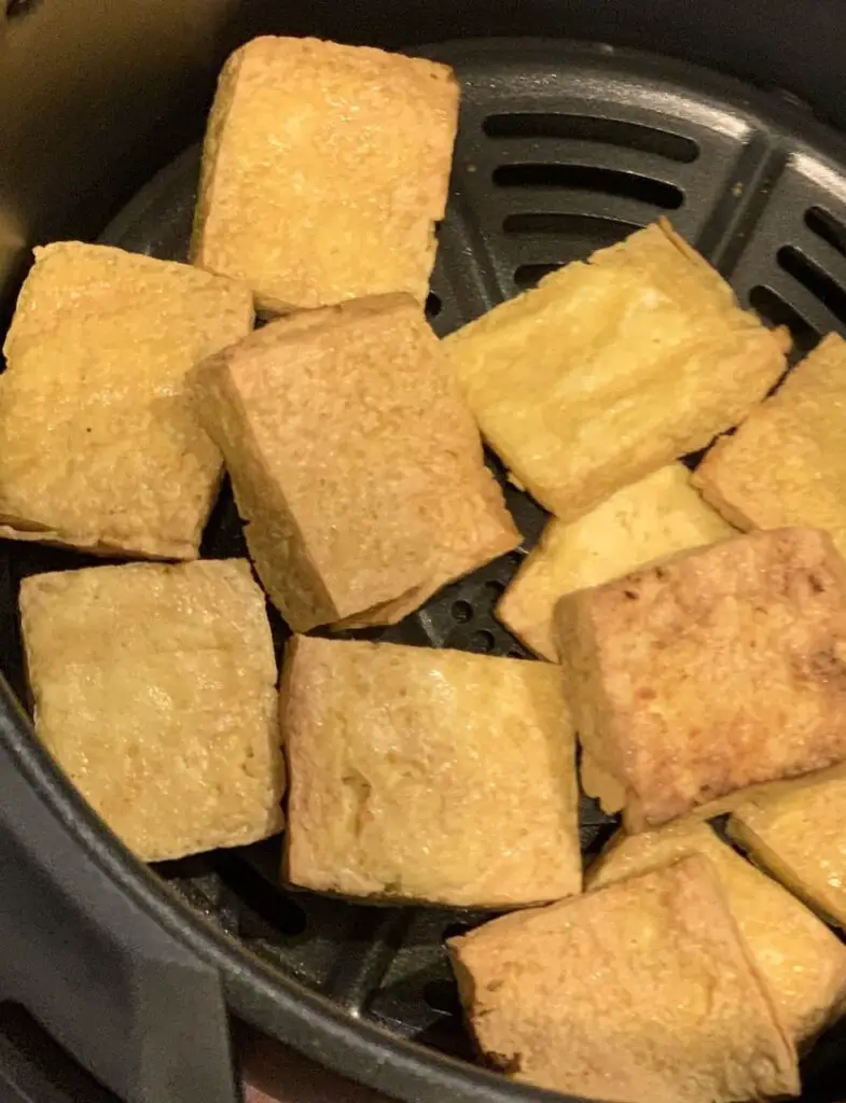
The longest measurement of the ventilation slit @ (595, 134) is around 0.042 m.
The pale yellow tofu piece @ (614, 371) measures 0.039 m across.
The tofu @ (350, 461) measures 0.041 m across.
